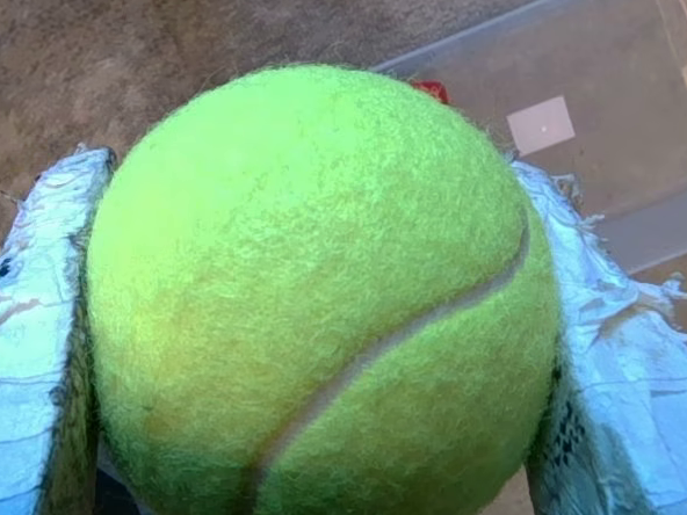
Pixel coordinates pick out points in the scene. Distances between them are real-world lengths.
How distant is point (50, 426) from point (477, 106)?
493mm

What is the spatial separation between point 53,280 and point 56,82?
0.466 metres

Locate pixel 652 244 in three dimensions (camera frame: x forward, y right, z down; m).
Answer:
(0.509, 0.195, -0.009)

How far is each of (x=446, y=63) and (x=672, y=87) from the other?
156 mm

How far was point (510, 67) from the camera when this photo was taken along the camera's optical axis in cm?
52.6

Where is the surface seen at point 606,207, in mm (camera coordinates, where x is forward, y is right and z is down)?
(558, 183, -36)

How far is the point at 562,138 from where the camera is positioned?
1.777 ft

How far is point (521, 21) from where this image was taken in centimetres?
51.9

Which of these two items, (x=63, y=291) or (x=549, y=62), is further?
(x=549, y=62)

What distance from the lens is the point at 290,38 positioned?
1.662ft

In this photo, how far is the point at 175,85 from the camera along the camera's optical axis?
505 mm

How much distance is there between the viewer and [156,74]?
1.646 feet

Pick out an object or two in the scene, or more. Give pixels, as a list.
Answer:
- held ball (320,310)

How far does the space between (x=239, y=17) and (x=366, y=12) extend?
8.6 centimetres

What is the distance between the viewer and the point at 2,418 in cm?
6.6

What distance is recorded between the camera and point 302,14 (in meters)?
0.504
